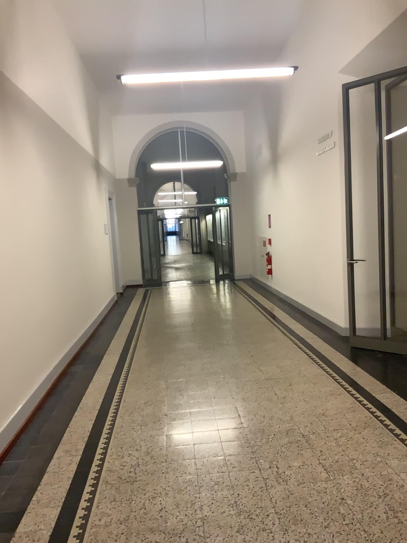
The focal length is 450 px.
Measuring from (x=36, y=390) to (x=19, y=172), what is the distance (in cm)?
196

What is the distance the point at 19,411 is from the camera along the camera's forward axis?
3410mm

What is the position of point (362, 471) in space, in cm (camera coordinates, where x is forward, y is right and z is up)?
(278, 98, -126)

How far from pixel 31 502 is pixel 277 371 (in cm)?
274

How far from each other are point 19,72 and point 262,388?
3.85 metres

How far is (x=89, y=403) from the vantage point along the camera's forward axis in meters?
4.12

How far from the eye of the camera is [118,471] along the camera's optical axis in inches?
116

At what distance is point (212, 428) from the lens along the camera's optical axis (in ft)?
11.4

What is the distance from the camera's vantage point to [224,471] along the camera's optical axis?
9.44 feet

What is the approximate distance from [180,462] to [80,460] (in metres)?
0.70

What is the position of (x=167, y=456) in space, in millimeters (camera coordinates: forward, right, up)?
(3104, -241, -1306)

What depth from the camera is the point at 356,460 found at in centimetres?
290

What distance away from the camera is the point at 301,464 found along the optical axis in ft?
9.49

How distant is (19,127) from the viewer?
408cm

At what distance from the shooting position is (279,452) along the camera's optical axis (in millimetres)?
3068

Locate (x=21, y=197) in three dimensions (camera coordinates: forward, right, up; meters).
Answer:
(4.10, -1.64, 0.62)
